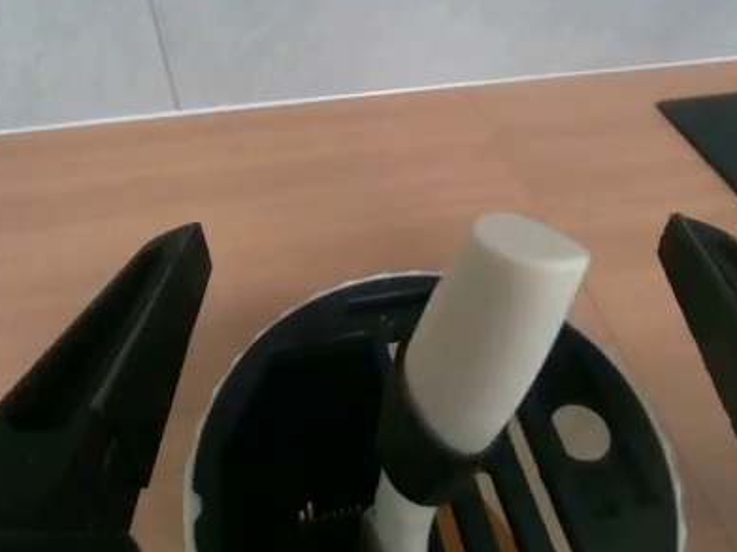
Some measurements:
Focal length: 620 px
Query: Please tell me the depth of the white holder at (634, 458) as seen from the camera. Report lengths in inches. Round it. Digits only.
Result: 7
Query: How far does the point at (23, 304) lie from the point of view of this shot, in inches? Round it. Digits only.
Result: 18
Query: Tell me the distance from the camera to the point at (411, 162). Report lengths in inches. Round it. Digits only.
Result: 23
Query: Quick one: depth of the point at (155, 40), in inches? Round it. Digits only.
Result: 23
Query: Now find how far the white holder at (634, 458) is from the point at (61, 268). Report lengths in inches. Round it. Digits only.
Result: 17
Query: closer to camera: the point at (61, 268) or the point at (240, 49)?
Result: point at (61, 268)
